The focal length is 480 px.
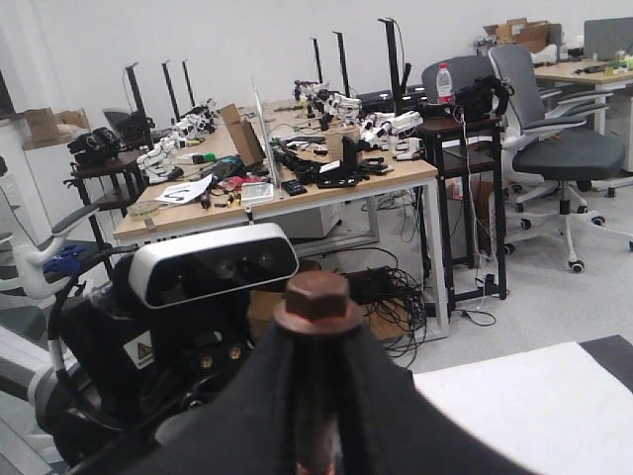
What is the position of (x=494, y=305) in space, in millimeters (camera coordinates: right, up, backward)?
(791, -408, -2189)

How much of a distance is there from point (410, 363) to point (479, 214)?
1005 mm

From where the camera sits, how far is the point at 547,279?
2.31m

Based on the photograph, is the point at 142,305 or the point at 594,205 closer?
the point at 142,305

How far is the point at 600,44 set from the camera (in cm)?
351.8

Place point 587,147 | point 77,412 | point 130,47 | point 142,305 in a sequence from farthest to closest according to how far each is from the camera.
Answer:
point 130,47 → point 587,147 → point 77,412 → point 142,305

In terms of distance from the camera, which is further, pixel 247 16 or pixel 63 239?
pixel 247 16

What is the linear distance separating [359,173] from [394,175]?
139 millimetres

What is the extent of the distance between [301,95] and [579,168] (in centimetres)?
221.9

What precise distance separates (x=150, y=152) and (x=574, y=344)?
2053mm

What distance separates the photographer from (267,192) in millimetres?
1846

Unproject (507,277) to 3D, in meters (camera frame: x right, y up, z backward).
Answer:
(0.936, -0.311, -2.400)

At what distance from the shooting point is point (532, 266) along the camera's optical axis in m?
2.45

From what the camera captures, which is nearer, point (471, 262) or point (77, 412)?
point (77, 412)

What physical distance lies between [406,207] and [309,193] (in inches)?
72.32

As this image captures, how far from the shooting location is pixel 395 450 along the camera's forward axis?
0.07m

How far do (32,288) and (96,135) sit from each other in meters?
0.79

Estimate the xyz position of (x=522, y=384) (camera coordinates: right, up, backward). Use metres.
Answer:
(0.302, -0.250, -0.721)

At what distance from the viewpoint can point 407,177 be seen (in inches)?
70.74

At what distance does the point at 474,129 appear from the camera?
1972mm

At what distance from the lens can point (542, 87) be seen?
3.53 meters

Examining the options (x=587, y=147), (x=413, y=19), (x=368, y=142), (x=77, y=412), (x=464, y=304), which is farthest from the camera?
(x=413, y=19)

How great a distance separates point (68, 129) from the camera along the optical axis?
12.276 ft
